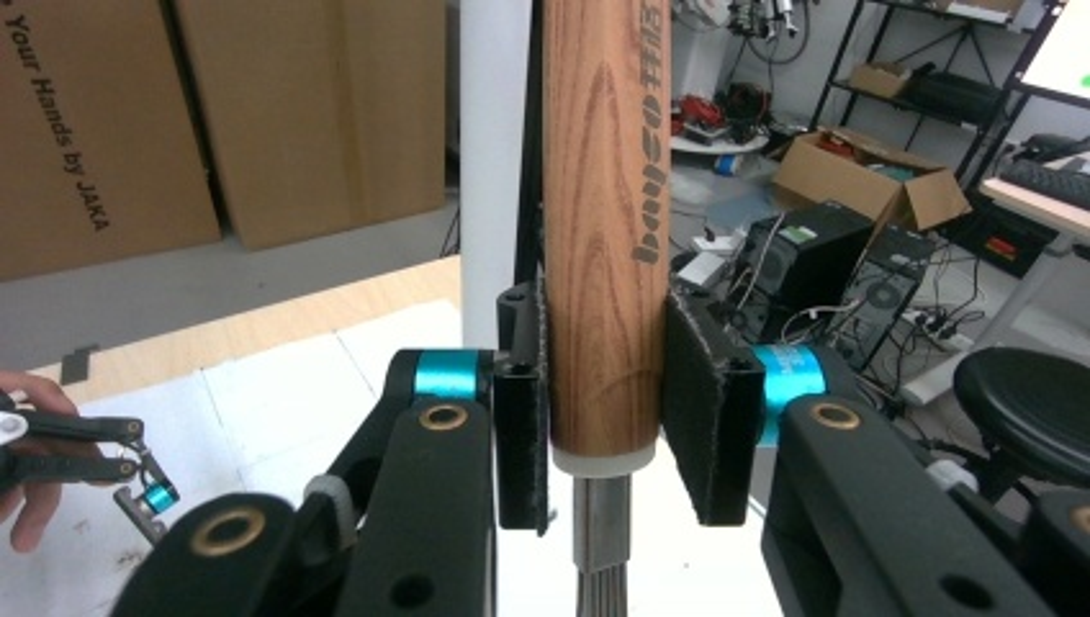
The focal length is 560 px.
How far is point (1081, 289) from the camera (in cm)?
208.5
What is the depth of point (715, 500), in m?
0.079
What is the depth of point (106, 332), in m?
1.437
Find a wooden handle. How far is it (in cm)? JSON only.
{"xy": [584, 224], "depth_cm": 9.2}
